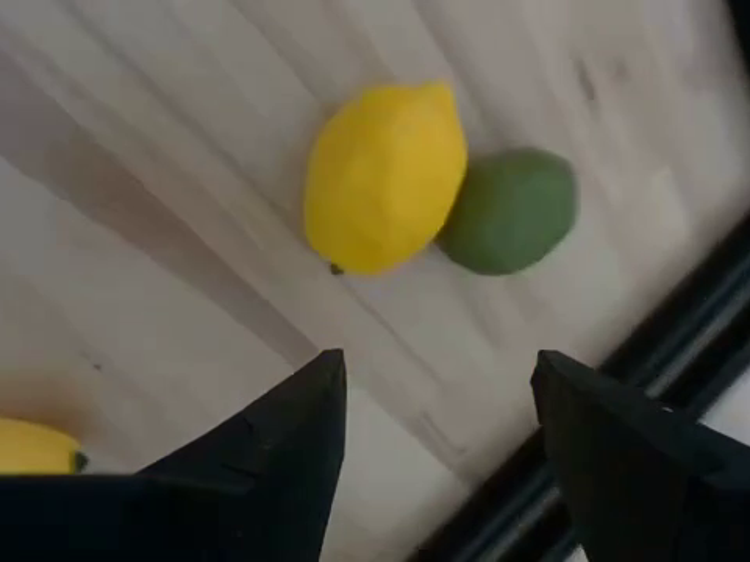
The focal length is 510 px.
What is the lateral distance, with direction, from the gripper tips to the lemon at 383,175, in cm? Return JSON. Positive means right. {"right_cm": -1.6}
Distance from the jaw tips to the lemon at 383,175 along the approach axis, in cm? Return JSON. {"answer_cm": 5.8}
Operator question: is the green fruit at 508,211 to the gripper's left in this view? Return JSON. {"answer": false}
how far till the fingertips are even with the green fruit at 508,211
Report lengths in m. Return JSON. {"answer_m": 0.076}
